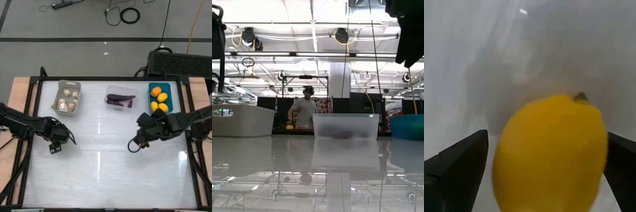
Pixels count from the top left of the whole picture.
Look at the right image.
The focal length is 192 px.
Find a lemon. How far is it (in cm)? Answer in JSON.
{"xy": [550, 154], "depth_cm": 7.5}
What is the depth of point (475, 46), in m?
0.10
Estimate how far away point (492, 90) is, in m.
0.11
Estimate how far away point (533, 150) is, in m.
0.08
